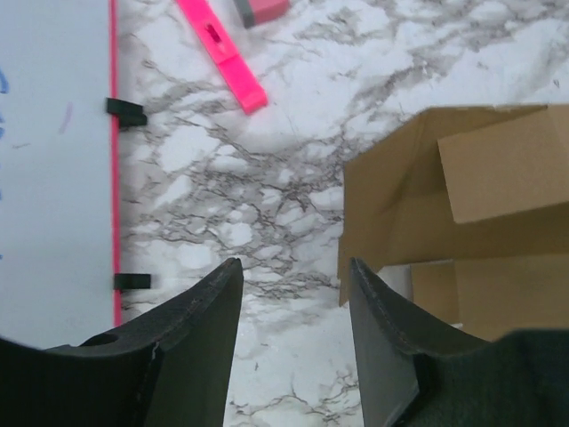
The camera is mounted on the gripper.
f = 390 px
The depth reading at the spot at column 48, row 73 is 31.6 centimeters.
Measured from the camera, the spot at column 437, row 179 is 24.5 centimeters away.
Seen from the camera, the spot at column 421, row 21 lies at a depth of 39.2 centimeters.
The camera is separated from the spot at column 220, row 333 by 11.2 centimeters.
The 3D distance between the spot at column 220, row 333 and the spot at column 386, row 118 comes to 31.4 centimeters.
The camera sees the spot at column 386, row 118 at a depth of 37.3 centimeters.
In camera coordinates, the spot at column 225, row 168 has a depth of 36.8 centimeters.
